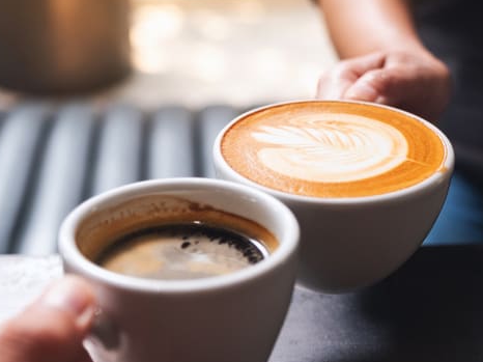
how long is the cup rim located at (177,285)
8.7 cm

Looking at the cappuccino cup located at (343,183), how wide is it?
9.8 cm

How much distance separates the camera from the cappuccino cup located at (343,183)?
48.0 cm

Let me know the depth of the cup rim located at (177,285).
38.5 cm

